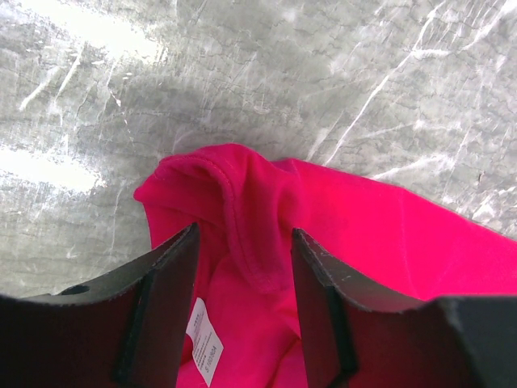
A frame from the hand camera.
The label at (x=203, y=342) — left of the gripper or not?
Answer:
Yes.
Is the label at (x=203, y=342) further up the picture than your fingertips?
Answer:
No.
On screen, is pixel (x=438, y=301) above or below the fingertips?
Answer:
Below.
